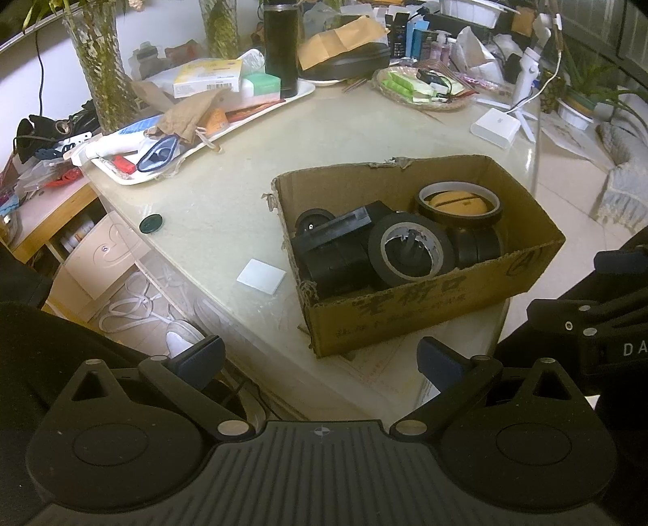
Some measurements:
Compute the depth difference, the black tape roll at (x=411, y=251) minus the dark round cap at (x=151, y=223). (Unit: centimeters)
-7.6 cm, approximately.
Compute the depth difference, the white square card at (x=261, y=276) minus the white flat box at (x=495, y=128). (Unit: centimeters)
-17.9 cm, approximately.
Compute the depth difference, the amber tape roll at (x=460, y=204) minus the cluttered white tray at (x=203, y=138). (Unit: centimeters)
-10.3 cm, approximately.
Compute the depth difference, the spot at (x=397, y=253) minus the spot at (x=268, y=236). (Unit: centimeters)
-7.0 cm, approximately.
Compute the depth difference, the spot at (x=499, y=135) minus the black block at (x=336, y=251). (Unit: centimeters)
20.6 cm, approximately.
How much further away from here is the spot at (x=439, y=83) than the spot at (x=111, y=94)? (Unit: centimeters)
16.4 cm behind.
